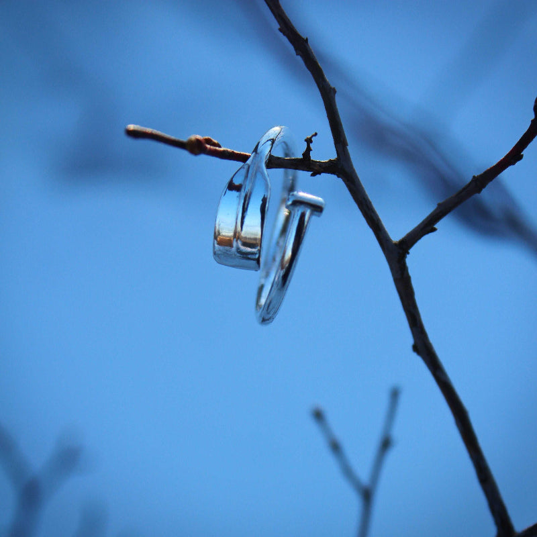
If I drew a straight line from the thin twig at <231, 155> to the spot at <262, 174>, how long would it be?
0.2 inches.
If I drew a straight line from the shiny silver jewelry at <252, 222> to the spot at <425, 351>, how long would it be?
0.9 inches.
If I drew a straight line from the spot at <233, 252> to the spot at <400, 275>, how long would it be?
0.8 inches.
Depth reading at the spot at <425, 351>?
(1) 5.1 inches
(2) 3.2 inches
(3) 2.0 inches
2
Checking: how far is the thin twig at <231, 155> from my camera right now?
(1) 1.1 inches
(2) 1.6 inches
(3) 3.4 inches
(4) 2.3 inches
3
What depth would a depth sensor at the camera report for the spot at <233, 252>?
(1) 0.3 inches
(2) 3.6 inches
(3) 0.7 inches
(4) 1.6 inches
2
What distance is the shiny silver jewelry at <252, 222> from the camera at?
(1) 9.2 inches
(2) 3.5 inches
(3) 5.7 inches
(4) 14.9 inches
2
